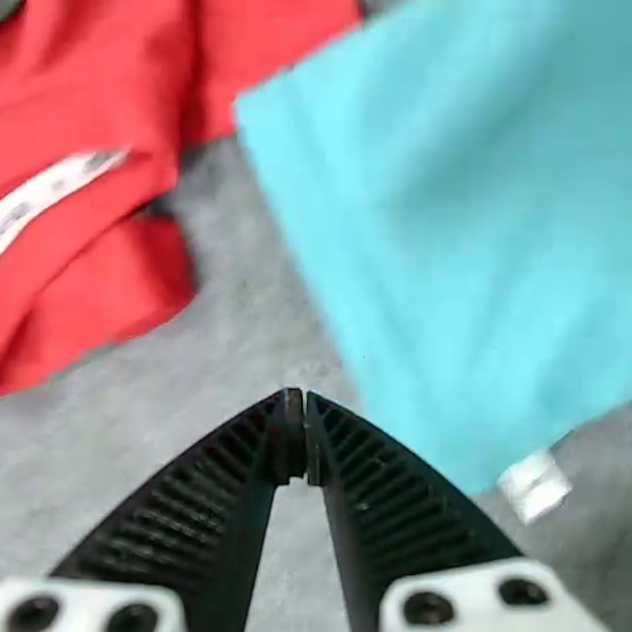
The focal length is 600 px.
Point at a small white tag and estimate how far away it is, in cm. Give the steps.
Pixel: (533, 483)
Endpoints: (511, 501), (560, 469)
Apparent span = sqrt((560 - 511)**2 + (501 - 469)**2) = 59 px
Physical span ~ 2.1 cm
Depth = focal length * physical span / apparent span = 600 * 2.1 / 59 = 21.4 cm
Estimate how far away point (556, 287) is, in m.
0.203
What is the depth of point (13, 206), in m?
0.192
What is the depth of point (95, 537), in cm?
8.7
